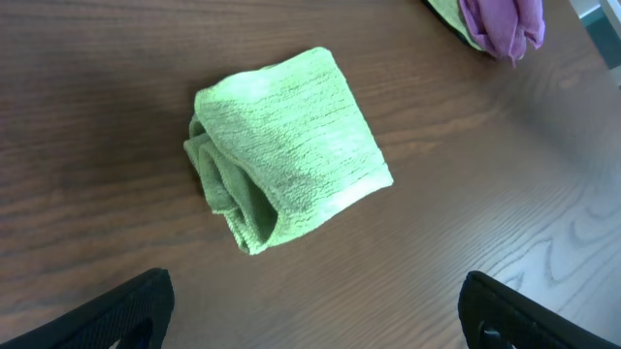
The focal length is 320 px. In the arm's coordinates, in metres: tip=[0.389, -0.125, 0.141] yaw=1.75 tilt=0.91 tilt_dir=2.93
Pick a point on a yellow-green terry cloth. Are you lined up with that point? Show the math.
Yellow-green terry cloth: pixel (283, 150)
Going straight down, the gripper lands at: (217, 290)
Gap right in the picture ≈ 0.031 m
Gap up in the picture ≈ 0.097 m
Picture right, in the arm's axes = (cos(yaw), sin(yaw)) = (cos(1.75), sin(1.75)) = (-0.178, 0.984)
Picture up, in the arm's axes = (-sin(yaw), cos(yaw)) = (-0.984, -0.178)
Move = gap right × picture right + gap up × picture up = 0.031 × (-0.178, 0.984) + 0.097 × (-0.984, -0.178) = (-0.101, 0.013) m
Goal = tip + move = (0.389, -0.125) + (-0.101, 0.013) = (0.288, -0.112) m
Length of the move = √((-0.101)² + 0.013²) = 0.102 m
Lined up (within 0.02 m)? 0.102 ≥ 0.02, so no
